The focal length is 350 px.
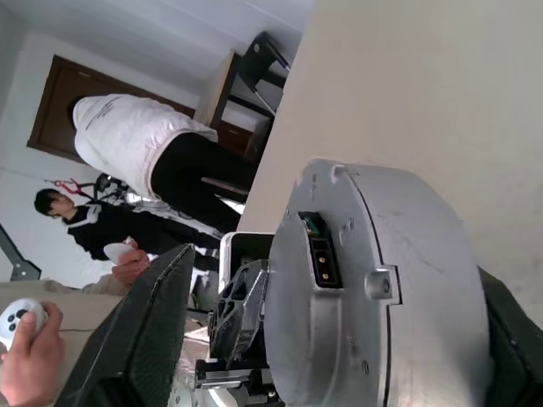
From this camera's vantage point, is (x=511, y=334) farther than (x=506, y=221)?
No

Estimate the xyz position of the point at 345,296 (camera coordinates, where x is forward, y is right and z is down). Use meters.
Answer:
(0.078, 0.017, 0.021)

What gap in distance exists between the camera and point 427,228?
0.07 m

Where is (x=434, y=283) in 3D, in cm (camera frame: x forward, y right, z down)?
(6.8, 3.2, 1.6)

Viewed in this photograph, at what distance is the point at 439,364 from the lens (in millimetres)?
65

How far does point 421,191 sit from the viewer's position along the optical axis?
82mm

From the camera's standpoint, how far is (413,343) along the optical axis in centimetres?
6.4

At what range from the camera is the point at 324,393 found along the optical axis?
7.9 centimetres

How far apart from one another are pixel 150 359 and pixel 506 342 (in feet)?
0.23

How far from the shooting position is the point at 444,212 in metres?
0.08

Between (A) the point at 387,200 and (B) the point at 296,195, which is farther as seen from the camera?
(B) the point at 296,195

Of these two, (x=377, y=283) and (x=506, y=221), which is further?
(x=506, y=221)

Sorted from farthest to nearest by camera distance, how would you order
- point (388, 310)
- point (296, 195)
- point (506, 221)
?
point (506, 221)
point (296, 195)
point (388, 310)

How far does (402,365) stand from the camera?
0.06 m

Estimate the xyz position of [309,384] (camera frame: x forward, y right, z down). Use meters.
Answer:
(0.080, 0.009, 0.042)

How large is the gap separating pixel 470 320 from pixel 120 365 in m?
0.07

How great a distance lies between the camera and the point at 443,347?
0.07 m

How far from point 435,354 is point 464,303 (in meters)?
0.01

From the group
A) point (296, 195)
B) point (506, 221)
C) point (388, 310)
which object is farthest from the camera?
point (506, 221)

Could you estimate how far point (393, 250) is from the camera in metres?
0.07

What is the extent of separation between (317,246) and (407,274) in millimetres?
23
